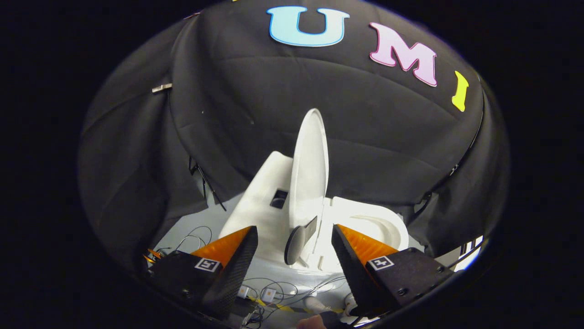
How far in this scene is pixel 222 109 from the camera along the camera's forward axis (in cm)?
65.3

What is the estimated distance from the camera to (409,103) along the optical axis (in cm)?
40.2

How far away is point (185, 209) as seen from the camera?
3.130 ft

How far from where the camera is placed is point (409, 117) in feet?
1.488

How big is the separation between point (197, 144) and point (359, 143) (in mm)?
984

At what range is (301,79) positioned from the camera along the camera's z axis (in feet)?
1.563

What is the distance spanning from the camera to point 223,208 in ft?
3.672

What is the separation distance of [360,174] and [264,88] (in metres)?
0.681

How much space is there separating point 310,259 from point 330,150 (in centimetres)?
52.5

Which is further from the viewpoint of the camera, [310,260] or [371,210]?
[371,210]

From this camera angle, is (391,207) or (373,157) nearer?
(373,157)

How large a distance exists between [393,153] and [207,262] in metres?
0.790

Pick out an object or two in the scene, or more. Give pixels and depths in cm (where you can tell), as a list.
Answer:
- striped yellow-and-black tape (283, 308)
- pale floor (191, 224): 87.3 cm

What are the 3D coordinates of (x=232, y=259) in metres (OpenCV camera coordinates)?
(-0.047, 0.076, 0.078)

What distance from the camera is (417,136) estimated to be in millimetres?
509

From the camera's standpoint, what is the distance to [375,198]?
0.890 metres

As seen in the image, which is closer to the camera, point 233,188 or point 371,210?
point 371,210

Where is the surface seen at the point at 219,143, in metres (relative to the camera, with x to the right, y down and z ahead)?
(-0.490, -0.179, 0.833)
